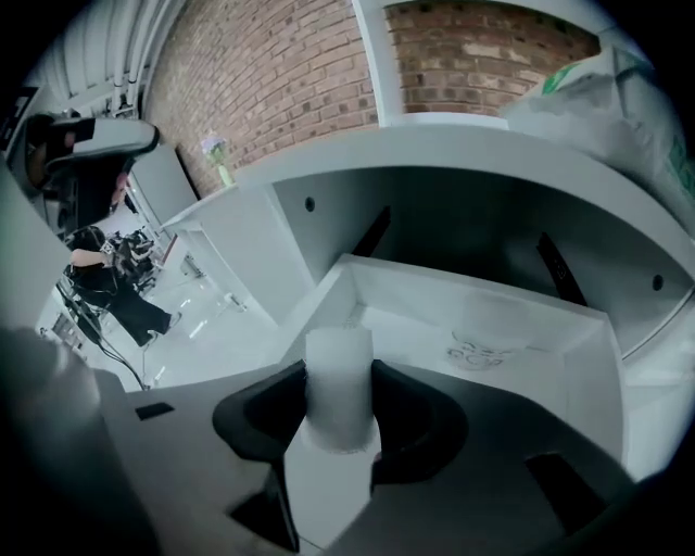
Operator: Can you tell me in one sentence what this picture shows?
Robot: A fisheye view from a gripper in front of an open white drawer, with a brick wall behind and a person in dark clothes off to the left.
Operator: If I'm looking through this camera, how far away is the short white cylinder at (339, 386)? Report lengths in centimeters.
Robot: 8.0 centimeters
Operator: How much deeper does the spot at pixel (314, 310) sit in the image than the spot at pixel (415, 156)? Report lengths in centimeters.
Robot: 9.7 centimeters
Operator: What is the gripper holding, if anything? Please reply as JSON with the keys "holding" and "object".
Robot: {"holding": true, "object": "white cylinder"}
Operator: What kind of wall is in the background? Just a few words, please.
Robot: A brick wall
Operator: what is distance of the spot at pixel (242, 315) to the camera
Report lengths in centimeters.
Robot: 88.3 centimeters
